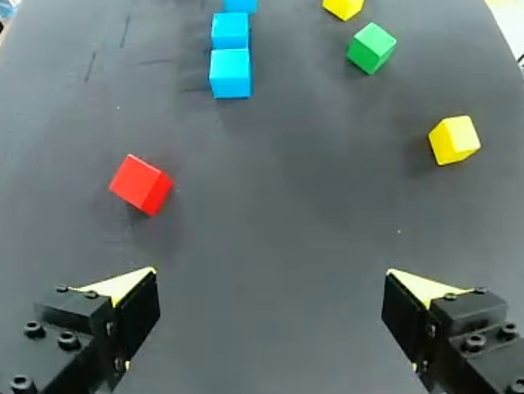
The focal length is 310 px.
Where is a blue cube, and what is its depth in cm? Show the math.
Pixel: (230, 70)
Opposite edges: (230, 49), (230, 97)
Span in pixels = 97 - 49 = 48 px
Physical span ~ 3.9 cm
Distance from the camera = focal length * physical span / span in pixels = 310 * 3.9 / 48 = 25.2 cm
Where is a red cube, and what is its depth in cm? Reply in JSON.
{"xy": [141, 183], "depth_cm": 20.2}
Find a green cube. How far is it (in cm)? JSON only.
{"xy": [371, 45], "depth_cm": 24.6}
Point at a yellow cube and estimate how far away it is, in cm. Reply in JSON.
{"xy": [454, 141], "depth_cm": 21.5}
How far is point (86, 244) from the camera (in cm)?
21.3
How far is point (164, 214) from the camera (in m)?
0.224
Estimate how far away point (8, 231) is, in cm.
21.1
